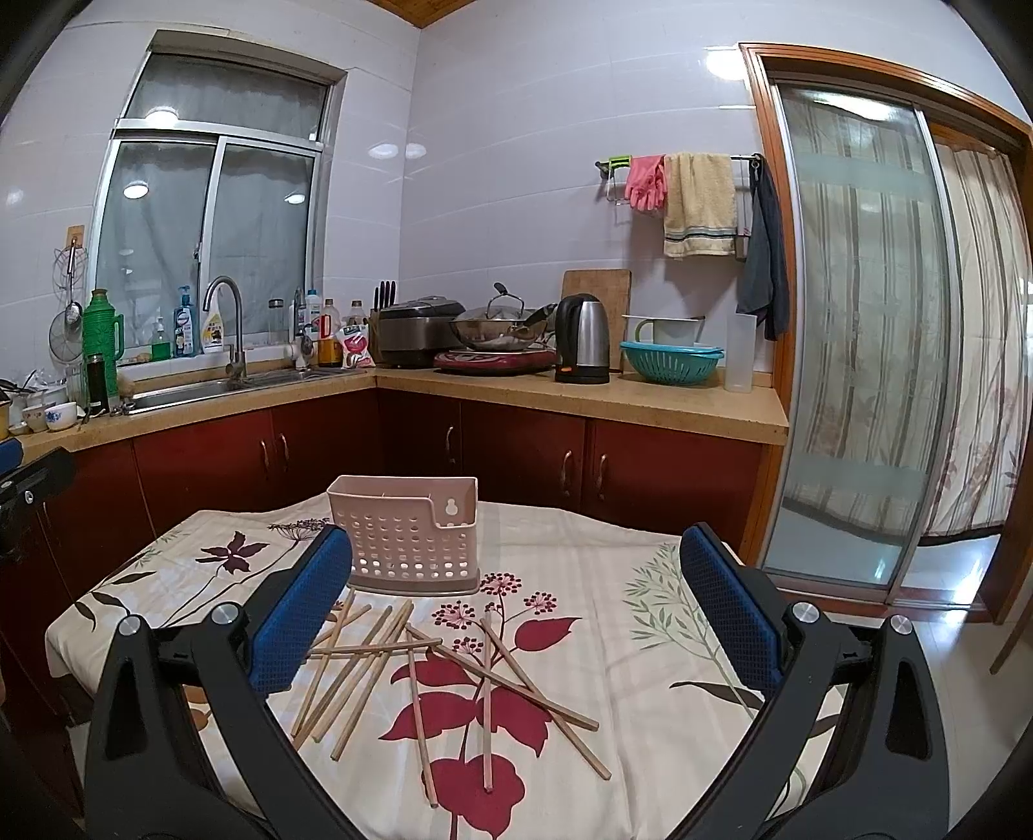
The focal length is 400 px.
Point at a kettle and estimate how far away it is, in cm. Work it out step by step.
Location: (582, 327)
Endpoints: (555, 338), (608, 339)
Span in the image = √((608 − 555)² + (339 − 338)²) = 53 px
Actual span ≈ 14.1 cm
Distance = focal length × actual span ÷ span in the image = 400 × 14.1 ÷ 53 = 106.4 cm
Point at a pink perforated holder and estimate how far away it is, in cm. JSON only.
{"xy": [410, 529], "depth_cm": 45.3}
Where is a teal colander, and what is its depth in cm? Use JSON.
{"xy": [665, 366], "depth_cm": 100.3}
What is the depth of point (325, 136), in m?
1.423
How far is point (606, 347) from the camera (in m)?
1.021
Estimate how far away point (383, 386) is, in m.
1.193
